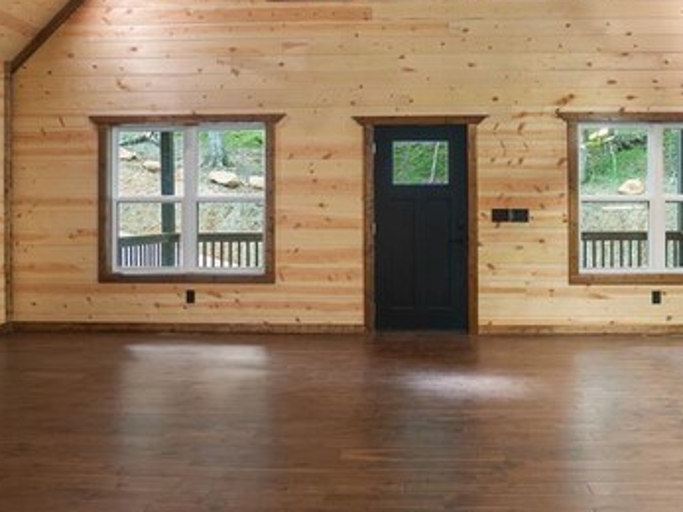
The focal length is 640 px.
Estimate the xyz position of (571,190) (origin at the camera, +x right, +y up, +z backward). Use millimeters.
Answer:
(2239, 639, -5950)

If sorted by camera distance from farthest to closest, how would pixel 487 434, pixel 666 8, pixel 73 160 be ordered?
pixel 73 160, pixel 666 8, pixel 487 434

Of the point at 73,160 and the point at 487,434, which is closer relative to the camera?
the point at 487,434

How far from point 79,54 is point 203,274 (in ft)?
8.37

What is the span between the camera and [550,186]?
599cm

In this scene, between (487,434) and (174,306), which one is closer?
(487,434)

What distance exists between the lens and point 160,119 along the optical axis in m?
6.54

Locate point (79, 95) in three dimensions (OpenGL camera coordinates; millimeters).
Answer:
(-2611, 1636, -6666)

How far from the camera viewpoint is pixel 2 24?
20.4 feet

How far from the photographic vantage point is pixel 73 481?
3.18 meters

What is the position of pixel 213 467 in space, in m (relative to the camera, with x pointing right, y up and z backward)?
(-0.60, -1.01, -3.26)

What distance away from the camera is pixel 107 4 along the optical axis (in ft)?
21.2

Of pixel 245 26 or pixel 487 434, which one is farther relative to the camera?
pixel 245 26

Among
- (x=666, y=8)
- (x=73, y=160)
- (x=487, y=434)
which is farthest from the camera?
(x=73, y=160)

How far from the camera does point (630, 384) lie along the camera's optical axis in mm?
4387

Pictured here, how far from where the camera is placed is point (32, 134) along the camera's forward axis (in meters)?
6.78

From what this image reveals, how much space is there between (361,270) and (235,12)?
9.32ft

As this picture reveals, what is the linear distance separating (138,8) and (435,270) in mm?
3957

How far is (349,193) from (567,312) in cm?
243

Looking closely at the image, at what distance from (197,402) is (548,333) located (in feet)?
11.2

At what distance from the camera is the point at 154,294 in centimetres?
670

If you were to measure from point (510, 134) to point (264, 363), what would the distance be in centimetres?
311

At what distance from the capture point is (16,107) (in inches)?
267
